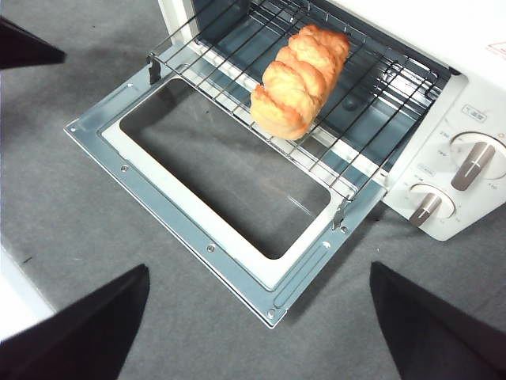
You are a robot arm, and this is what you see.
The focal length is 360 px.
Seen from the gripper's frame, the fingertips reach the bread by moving 33 mm right, 48 mm up and 204 mm forward.
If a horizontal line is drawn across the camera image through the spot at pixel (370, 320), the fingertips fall above it.
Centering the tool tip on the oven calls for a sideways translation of 19 mm right.
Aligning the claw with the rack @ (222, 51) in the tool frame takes 45 mm left and 71 mm up.
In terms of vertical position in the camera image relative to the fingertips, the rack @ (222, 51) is further up.
